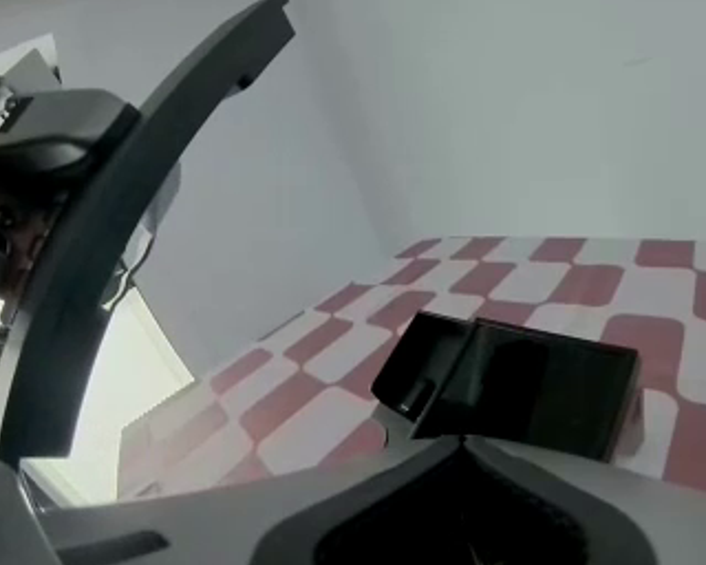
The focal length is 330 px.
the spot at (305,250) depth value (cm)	153
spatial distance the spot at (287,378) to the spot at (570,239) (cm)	40
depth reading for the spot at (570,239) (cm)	38
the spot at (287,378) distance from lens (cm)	38
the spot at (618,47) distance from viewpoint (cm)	52
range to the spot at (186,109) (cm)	11
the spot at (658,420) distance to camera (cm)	13
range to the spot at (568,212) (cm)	85
